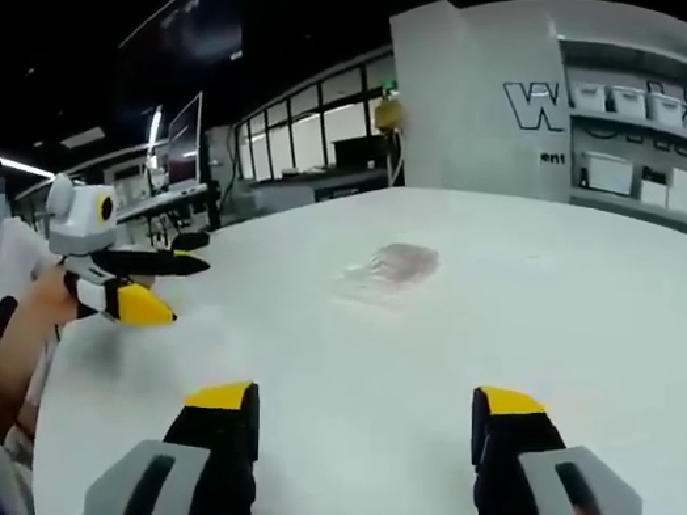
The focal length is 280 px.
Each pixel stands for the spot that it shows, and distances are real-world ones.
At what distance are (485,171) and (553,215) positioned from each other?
1.63 m

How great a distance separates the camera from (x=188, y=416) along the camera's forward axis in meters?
0.07

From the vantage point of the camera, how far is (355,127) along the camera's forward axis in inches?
146.37

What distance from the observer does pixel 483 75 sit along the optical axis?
66.48 inches

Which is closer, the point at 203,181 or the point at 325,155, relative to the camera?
the point at 203,181

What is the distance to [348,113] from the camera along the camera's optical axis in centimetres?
375.1

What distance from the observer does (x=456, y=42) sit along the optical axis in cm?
173.7

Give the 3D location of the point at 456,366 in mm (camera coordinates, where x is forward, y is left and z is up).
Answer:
(178, -82, -80)

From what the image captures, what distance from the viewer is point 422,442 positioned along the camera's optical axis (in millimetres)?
125

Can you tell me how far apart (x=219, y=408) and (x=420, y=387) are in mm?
133

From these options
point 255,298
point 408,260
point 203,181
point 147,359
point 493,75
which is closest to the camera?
point 147,359

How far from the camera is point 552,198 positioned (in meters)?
1.58

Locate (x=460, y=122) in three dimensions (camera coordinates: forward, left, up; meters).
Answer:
(2.001, -0.990, 1.162)

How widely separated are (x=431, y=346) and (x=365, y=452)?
0.11 m

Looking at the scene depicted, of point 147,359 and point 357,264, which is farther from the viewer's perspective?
point 357,264

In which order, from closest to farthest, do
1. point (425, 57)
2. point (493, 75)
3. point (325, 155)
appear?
point (493, 75)
point (425, 57)
point (325, 155)

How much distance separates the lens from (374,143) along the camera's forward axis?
9.137 ft

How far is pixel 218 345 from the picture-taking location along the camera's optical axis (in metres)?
0.23

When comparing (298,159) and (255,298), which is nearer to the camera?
(255,298)

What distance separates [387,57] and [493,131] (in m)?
2.15

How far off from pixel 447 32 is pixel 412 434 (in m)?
2.86

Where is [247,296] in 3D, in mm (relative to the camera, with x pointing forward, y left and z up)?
(321, 118, -48)

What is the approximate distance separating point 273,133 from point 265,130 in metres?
0.19
